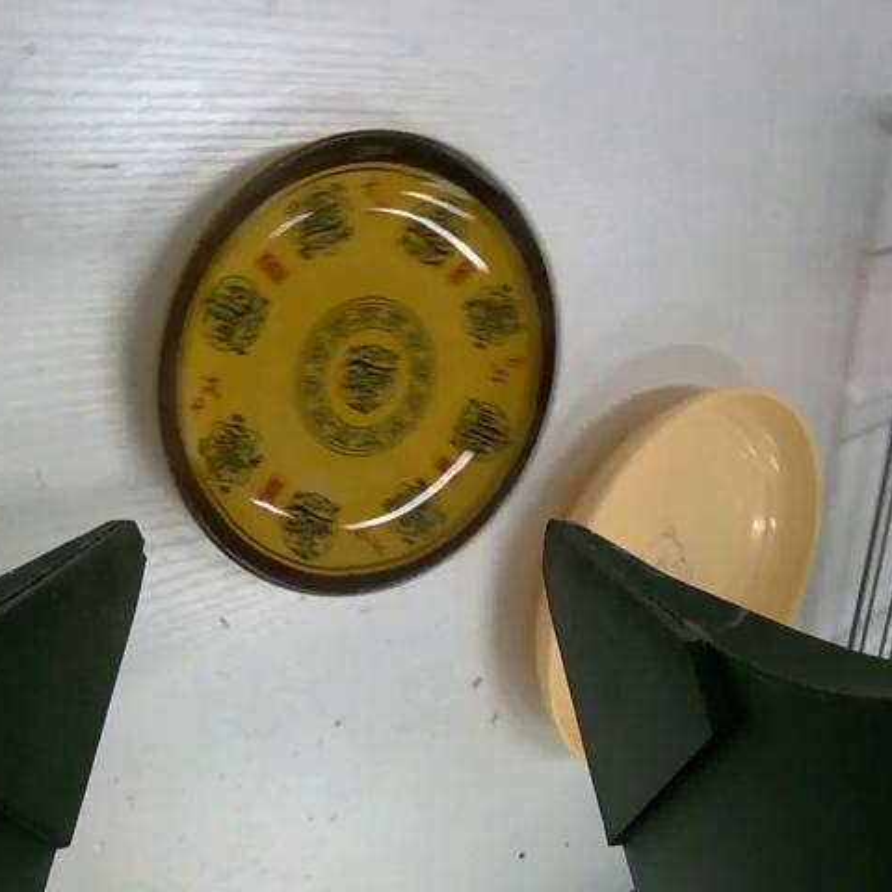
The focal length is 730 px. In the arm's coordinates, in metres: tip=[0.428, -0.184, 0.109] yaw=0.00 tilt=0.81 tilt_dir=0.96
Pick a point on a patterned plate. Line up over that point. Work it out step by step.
Patterned plate: at (357, 344)
Going straight down, the gripper lands at: (205, 450)
Gap right in the picture ≈ 0.056 m
Gap up in the picture ≈ 0.028 m
Picture right, in the arm's axes = (cos(yaw), sin(yaw)) = (cos(0.00), sin(0.00)) = (1.000, 0.000)
Picture up, in the arm's axes = (-sin(yaw), cos(yaw)) = (0.000, 1.000)
Move = gap right × picture right + gap up × picture up = 0.056 × (1.000, 0.000) + 0.028 × (0.000, 1.000) = (0.056, 0.028) m
Target = tip + move = (0.428, -0.184) + (0.056, 0.028) = (0.484, -0.156) m
Length of the move = √(0.056² + 0.028²) = 0.063 m
Lined up already (within 0.02 m)? 0.063 ≥ 0.02, so no
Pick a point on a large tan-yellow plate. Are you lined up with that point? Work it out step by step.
Large tan-yellow plate: at (708, 493)
Going straight down, the gripper lands at: (205, 450)
Gap right in the picture ≈ 0.262 m
Gap up in the picture ≈ -0.059 m
Picture right, in the arm's axes = (cos(yaw), sin(yaw)) = (cos(0.00), sin(0.00)) = (1.000, 0.000)
Picture up, in the arm's axes = (-sin(yaw), cos(yaw)) = (0.000, 1.000)
Move = gap right × picture right + gap up × picture up = 0.262 × (1.000, 0.000) + (-0.059) × (0.000, 1.000) = (0.262, -0.059) m
Target = tip + move = (0.428, -0.184) + (0.262, -0.059) = (0.690, -0.243) m
Length of the move = √(0.262² + (-0.059)²) = 0.269 m
Lined up (within 0.02 m)? 0.269 ≥ 0.02, so no
